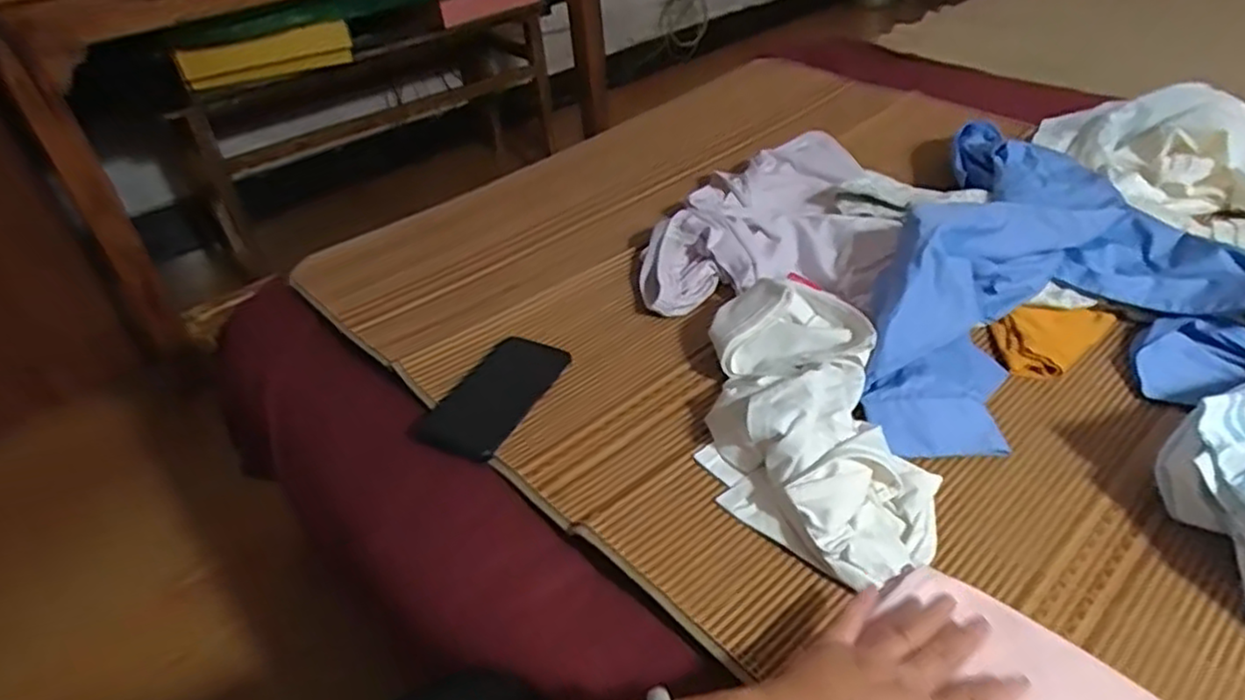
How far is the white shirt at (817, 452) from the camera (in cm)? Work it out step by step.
Opposite edges: (745, 290), (880, 586)
Actual size across the line of sight ≈ 27.9 cm
Size in pixels = √((880 - 745)² + (586 - 290)²) = 325 px
Focal length ≈ 700 px
Distance from the camera = focal length × actual size / size in pixels = 700 × 27.9 / 325 = 60.1 cm
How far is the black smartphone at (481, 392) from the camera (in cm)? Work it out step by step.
Opposite edges: (442, 451), (552, 346)
Actual size across the line of sight ≈ 14.9 cm
Size in pixels = √((552 - 442)² + (451 - 346)²) = 152 px
Distance from the camera = focal length × actual size / size in pixels = 700 × 14.9 / 152 = 68.6 cm
